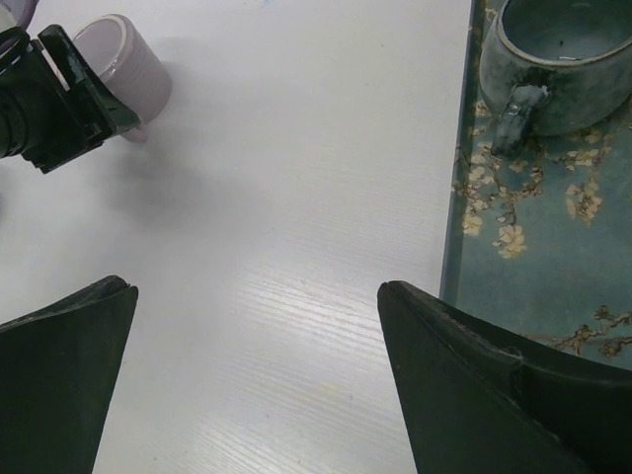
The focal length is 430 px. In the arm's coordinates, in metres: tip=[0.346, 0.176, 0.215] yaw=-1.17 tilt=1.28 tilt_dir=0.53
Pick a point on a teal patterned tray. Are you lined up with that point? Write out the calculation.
Teal patterned tray: pixel (563, 271)
Where the gripper would land if lowered straight down: (362, 351)
Gap right in the image: about 0.142 m
Gap up in the image: about 0.047 m
Image right, in the arm's axes = (cos(yaw), sin(yaw)) = (cos(-1.17), sin(-1.17)) = (0.390, -0.921)
Image up, in the arm's axes = (-sin(yaw), cos(yaw)) = (0.921, 0.390)
Move = gap right * image right + gap up * image up = 0.142 * (0.390, -0.921) + 0.047 * (0.921, 0.390) = (0.099, -0.112) m
Goal = tip + move = (0.346, 0.176) + (0.099, -0.112) = (0.445, 0.064) m
Distance to move = sqrt(0.099^2 + (-0.112)^2) = 0.149 m
Lined up (within 0.02 m)? 0.149 >= 0.02, so no
